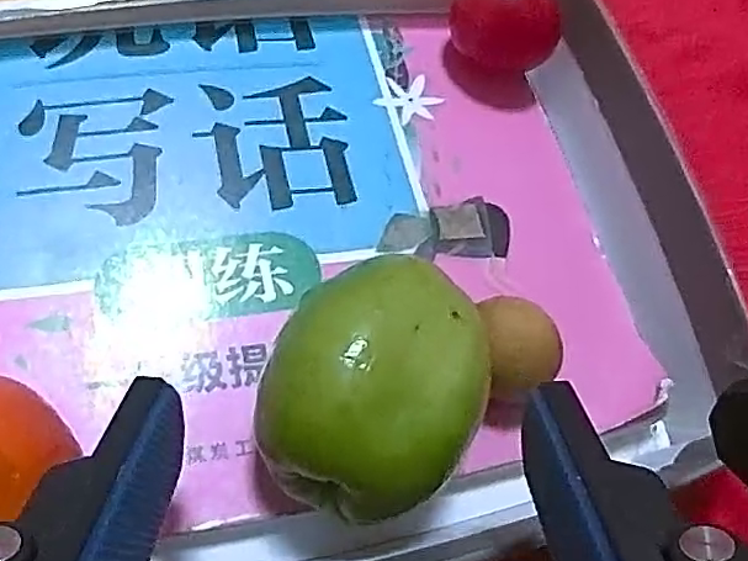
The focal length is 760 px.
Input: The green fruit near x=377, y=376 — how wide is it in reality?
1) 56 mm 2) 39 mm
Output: 2
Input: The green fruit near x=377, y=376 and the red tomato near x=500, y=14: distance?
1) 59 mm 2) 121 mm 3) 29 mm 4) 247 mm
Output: 2
